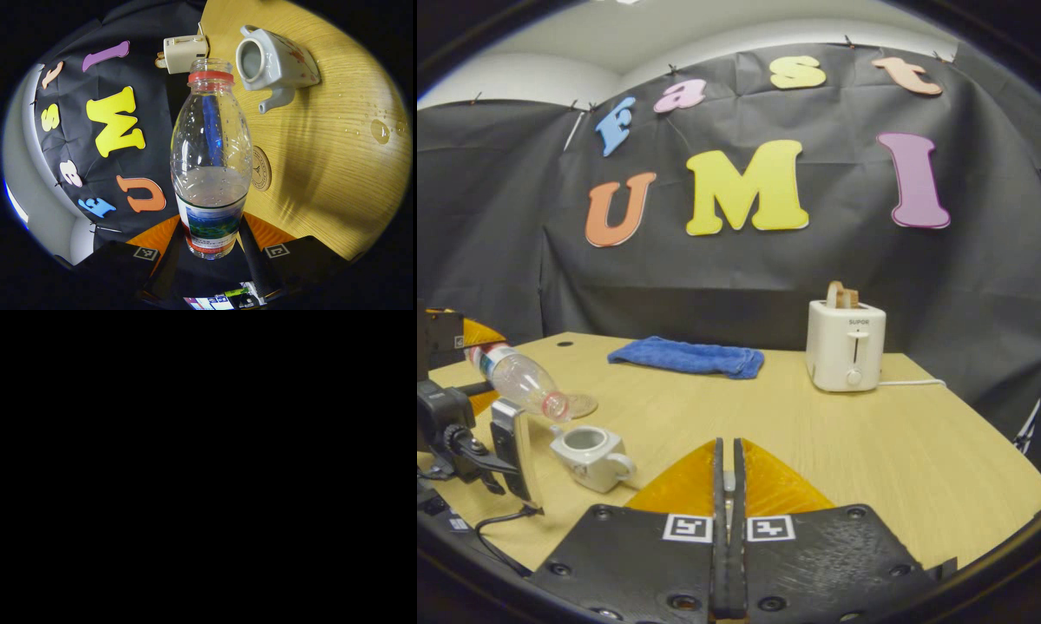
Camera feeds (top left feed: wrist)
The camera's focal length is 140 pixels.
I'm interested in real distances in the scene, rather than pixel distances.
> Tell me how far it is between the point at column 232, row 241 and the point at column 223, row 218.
around 5.3cm
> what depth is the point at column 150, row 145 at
around 55.2cm
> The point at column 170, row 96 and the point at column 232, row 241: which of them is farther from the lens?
the point at column 170, row 96
